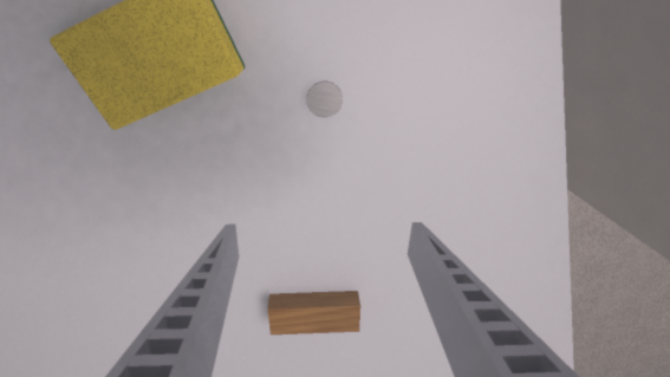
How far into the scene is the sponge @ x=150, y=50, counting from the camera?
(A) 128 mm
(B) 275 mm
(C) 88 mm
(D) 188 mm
D

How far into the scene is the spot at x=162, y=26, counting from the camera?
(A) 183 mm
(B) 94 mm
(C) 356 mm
A

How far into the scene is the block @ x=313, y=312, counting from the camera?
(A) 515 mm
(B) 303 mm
B

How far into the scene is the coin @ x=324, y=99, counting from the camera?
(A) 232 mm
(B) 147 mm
A

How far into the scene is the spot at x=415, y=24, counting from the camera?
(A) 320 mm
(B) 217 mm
B

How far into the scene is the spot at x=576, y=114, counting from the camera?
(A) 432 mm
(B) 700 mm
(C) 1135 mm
B

